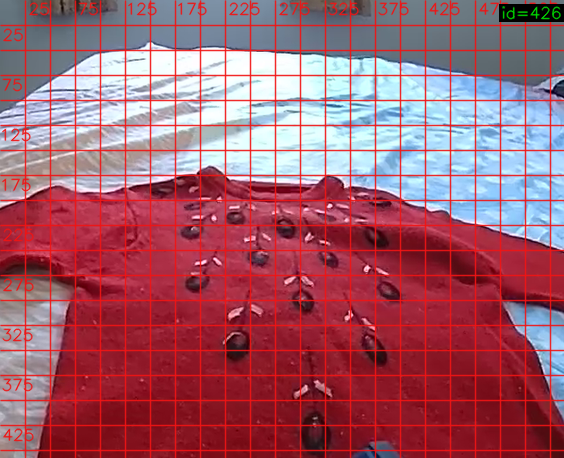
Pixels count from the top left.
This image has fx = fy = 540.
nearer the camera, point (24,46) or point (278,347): Point (278,347).
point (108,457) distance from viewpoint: 27.2 cm.
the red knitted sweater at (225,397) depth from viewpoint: 32.9 cm.
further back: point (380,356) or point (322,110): Point (322,110).
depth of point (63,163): 58.8 cm.
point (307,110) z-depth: 94.3 cm.
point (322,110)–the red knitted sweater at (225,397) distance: 71.7 cm.
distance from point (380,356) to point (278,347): 7.7 cm.
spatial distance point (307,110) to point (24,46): 188.0 cm.
